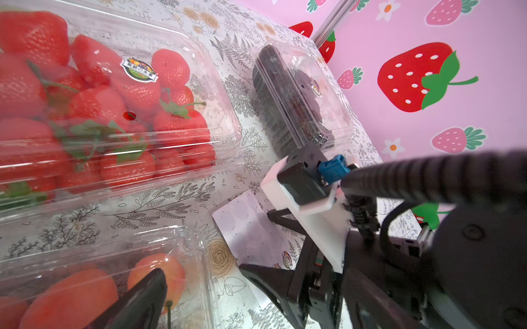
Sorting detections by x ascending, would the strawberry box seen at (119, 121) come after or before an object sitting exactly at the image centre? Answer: before
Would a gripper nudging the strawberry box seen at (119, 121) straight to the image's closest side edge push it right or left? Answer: left
